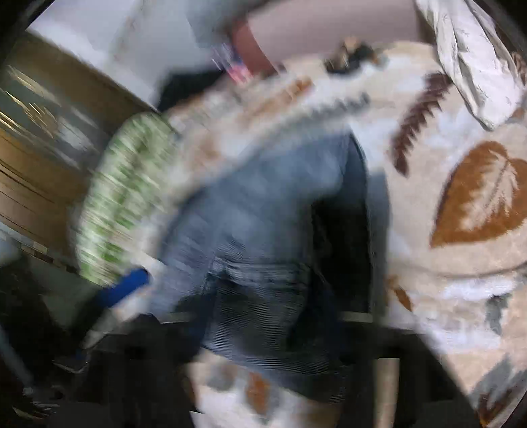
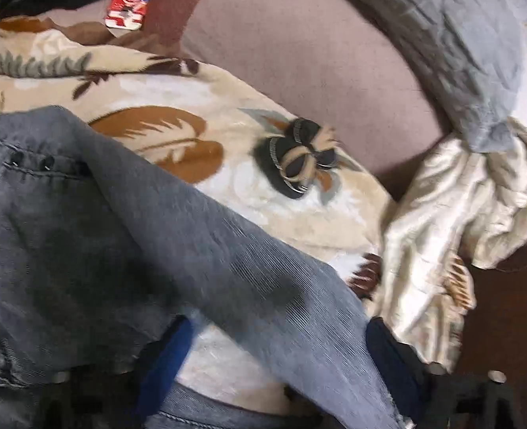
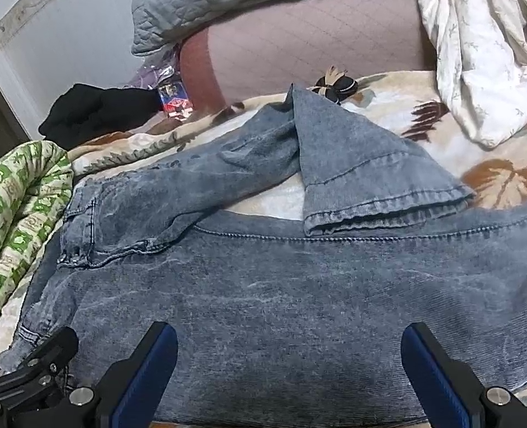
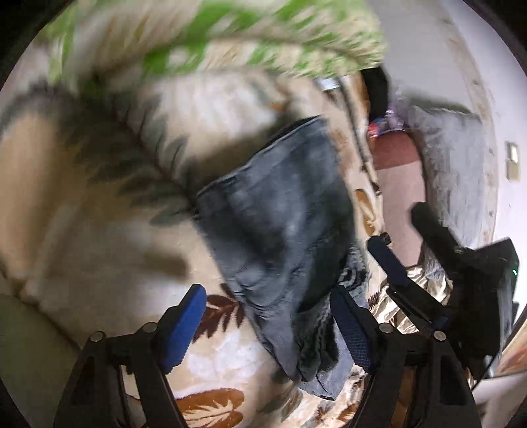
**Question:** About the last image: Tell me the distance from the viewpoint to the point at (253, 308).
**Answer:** 16.1 centimeters or so.

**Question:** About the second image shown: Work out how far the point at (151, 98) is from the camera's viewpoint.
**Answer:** It's 17.5 centimeters away.

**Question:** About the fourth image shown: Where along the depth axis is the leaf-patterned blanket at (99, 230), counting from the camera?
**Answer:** Close to 9.0 centimeters.

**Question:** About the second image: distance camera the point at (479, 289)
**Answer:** That's 39.0 centimeters.

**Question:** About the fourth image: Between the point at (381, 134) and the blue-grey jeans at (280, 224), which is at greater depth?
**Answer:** The point at (381, 134) is farther.

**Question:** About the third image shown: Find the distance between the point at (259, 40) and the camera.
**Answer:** Estimated at 58.6 centimeters.

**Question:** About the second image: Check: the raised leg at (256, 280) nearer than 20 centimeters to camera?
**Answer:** Yes.

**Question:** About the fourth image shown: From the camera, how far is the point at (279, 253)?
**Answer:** The camera is 15.2 centimeters from the point at (279, 253).

